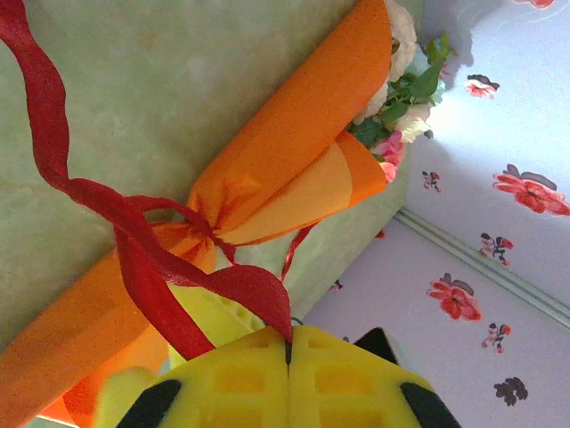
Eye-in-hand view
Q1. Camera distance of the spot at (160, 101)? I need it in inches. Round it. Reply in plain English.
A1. Around 10 inches.

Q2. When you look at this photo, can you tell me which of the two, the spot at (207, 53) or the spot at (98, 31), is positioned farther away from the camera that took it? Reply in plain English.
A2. The spot at (207, 53) sits farther back.

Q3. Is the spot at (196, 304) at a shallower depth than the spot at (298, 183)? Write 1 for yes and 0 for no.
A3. 1

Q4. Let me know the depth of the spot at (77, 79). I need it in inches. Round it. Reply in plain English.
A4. About 8 inches from the camera.

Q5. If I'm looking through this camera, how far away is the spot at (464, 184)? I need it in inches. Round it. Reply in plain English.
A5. Somewhere near 25 inches.

